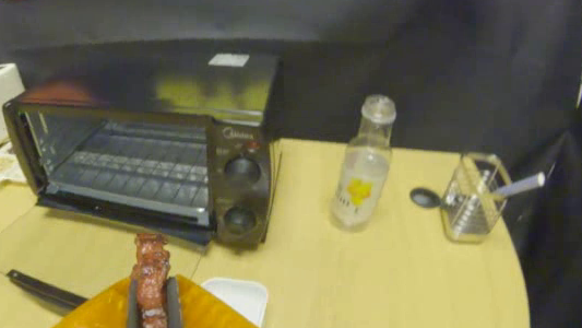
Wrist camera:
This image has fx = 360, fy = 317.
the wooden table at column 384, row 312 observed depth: 378 mm
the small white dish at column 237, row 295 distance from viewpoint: 346 mm
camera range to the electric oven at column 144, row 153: 560 mm
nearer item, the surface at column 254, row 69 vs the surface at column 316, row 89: the surface at column 254, row 69
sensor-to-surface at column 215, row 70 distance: 459 mm
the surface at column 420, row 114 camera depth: 761 mm
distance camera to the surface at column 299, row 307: 377 mm
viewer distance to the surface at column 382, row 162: 435 mm
